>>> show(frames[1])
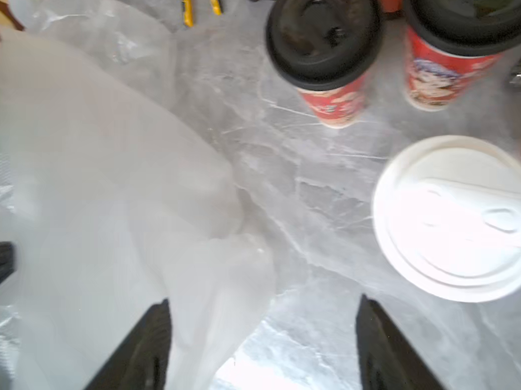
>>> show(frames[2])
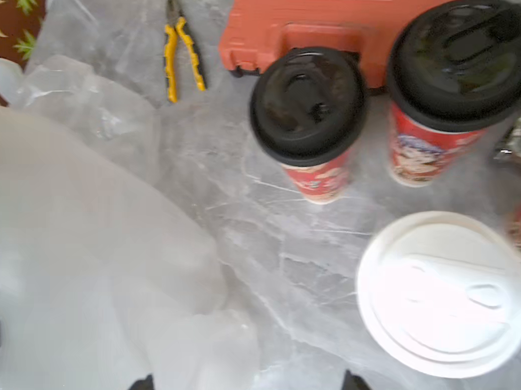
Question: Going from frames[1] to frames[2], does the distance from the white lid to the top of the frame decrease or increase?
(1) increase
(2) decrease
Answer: 1

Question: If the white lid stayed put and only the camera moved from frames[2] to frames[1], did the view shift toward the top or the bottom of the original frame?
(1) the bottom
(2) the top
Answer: 1

